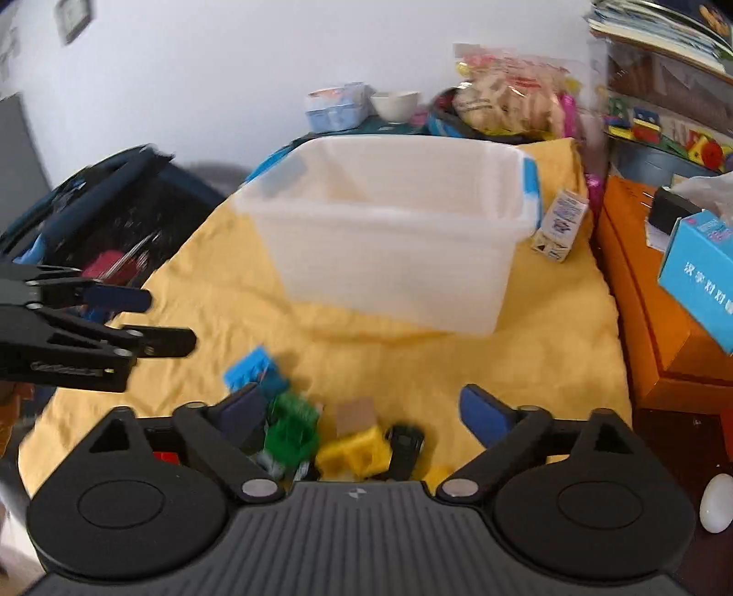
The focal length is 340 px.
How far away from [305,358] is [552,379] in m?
0.226

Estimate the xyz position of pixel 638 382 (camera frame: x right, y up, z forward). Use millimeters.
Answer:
(263, -68, 246)

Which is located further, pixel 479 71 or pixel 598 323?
pixel 479 71

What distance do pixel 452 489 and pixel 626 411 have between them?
270 mm

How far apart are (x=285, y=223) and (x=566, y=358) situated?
28.2 centimetres

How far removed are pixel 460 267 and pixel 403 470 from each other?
16.0 cm

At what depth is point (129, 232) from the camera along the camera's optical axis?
848mm

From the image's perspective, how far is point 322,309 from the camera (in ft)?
1.207

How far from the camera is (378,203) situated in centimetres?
42.5

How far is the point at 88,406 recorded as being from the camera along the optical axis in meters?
0.292

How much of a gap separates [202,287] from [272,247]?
153 mm

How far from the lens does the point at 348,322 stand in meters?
0.348

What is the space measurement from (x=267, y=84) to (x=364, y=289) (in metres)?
0.750

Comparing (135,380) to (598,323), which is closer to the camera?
(598,323)

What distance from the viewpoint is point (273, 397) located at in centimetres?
28.1

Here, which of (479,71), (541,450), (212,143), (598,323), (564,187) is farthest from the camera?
(212,143)

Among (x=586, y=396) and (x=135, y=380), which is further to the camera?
(x=135, y=380)

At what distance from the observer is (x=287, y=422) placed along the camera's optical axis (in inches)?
9.63

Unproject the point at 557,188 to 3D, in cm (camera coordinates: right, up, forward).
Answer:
(28.0, 17.7, 41.8)

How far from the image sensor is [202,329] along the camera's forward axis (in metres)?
0.365

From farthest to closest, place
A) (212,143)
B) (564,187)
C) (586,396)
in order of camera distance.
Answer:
(212,143)
(564,187)
(586,396)

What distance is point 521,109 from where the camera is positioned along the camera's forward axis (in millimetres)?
453

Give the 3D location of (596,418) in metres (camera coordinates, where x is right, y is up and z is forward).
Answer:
(0.064, -0.030, 0.076)
